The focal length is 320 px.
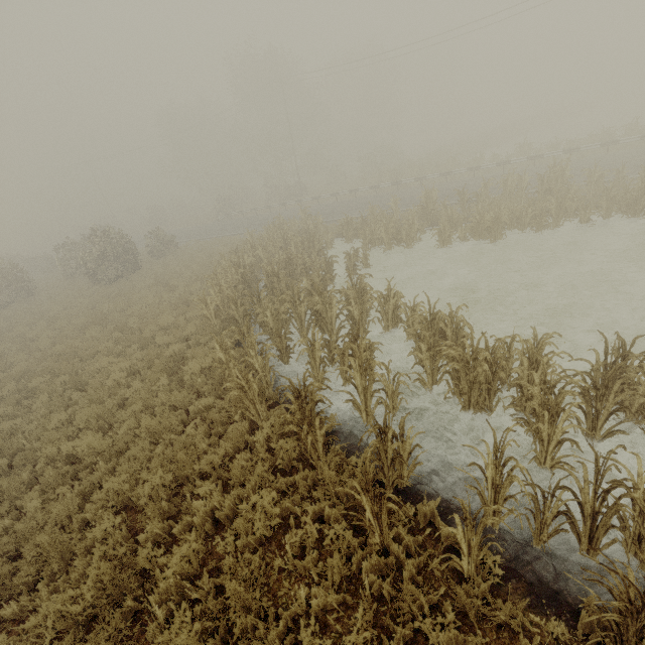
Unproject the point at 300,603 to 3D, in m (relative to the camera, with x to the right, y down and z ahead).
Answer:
(-0.29, 3.70, 4.25)

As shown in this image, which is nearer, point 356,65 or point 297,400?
point 297,400

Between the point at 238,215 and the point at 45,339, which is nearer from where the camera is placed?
the point at 45,339

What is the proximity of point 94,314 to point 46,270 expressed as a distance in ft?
79.2

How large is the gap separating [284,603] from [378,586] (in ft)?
4.27

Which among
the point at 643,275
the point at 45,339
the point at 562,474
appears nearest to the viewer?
the point at 562,474

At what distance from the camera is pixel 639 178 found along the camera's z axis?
13062mm

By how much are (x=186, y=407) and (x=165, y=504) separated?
126 inches

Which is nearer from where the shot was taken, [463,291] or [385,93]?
[463,291]

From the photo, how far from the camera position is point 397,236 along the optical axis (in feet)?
53.4

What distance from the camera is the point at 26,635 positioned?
15.4 feet

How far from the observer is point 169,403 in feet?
27.1

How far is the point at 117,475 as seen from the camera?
20.0ft

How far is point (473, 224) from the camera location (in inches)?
556

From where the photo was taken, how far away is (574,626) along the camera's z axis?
3.51 meters

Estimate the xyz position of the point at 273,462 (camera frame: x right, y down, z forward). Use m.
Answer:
(-0.95, 2.70, 6.24)

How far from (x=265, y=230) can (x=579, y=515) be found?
64.1 feet

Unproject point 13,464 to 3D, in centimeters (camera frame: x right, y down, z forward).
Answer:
(-751, 344, 784)

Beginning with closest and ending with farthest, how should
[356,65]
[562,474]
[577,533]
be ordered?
1. [577,533]
2. [562,474]
3. [356,65]

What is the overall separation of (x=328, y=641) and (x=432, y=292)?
1065cm

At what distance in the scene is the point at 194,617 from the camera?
4.01m

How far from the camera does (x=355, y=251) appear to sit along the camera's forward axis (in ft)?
50.6
